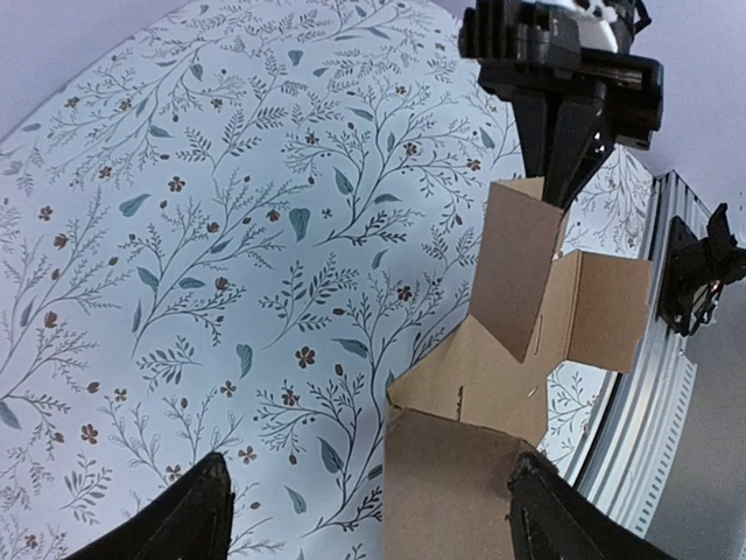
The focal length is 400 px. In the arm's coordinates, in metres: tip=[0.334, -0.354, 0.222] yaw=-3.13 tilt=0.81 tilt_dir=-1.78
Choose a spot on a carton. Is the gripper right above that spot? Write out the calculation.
Carton: pixel (467, 408)
Spot straight below the gripper: (308, 432)
Offset right in the picture ≈ 0.068 m
Offset up in the picture ≈ 0.018 m
Picture right, in the arm's axes = (cos(yaw), sin(yaw)) = (cos(-3.13), sin(-3.13)) = (-1.000, -0.012)
Picture up, in the arm's axes = (-sin(yaw), cos(yaw)) = (0.012, -1.000)
Move = offset right × picture right + offset up × picture up = 0.068 × (-1.000, -0.012) + 0.018 × (0.012, -1.000) = (-0.068, -0.019) m
New position = tip + move = (0.334, -0.354) + (-0.068, -0.019) = (0.266, -0.373) m
Distance to move = √((-0.068)² + (-0.019)²) = 0.071 m
Lined up (within 0.02 m)? 0.071 ≥ 0.02, so no
